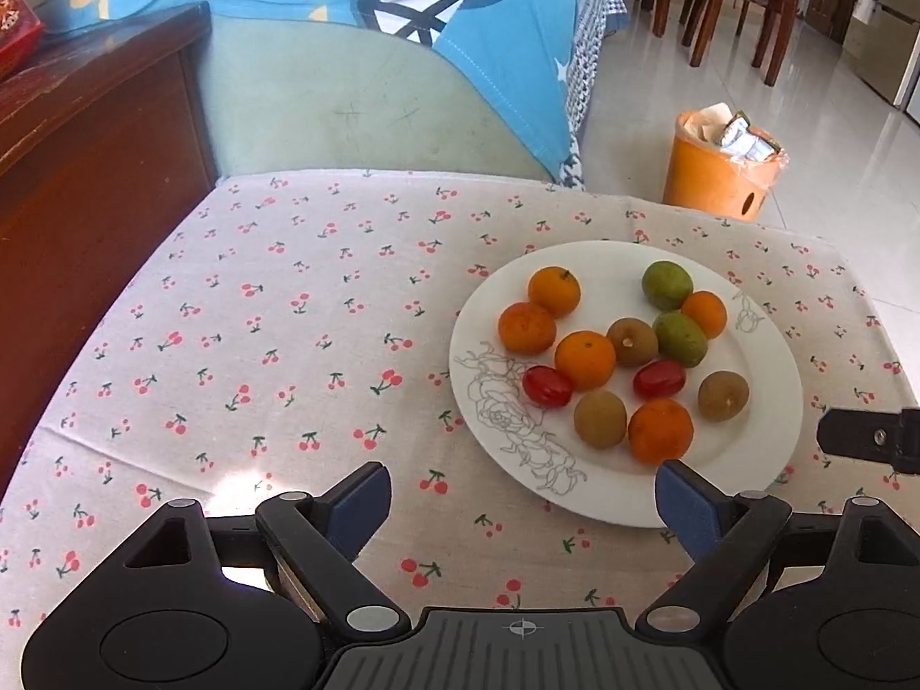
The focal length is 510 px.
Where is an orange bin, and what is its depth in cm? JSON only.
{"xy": [704, 179], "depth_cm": 74.8}
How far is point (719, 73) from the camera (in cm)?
181.4
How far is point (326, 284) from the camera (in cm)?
32.3
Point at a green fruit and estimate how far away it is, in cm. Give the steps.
Pixel: (682, 340)
Edge pixels: (654, 324), (706, 353)
Span in the image = sqrt((706 - 654)^2 + (353 - 324)^2) = 60 px
Actual span ≈ 3.4 cm
Distance = focal length * actual span / span in the image = 510 * 3.4 / 60 = 28.9 cm
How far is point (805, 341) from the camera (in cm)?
32.2
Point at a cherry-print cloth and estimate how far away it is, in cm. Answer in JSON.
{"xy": [274, 349], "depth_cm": 28.1}
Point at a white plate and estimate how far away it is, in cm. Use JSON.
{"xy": [533, 442], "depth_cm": 24.7}
